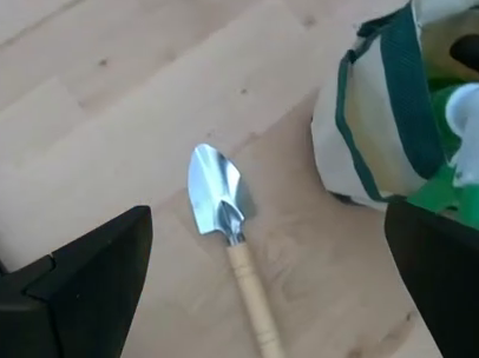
Q: Which side would I find the trowel @ (218,193) on relative to my fingers, left or right?
A: left
Q: how far in front of the tool tip is the trowel @ (218,193), along the approach
A: 18 centimeters
Q: Is the wooden handle @ (253,291) less than 30 centimeters away from the gripper tips or not?
A: yes
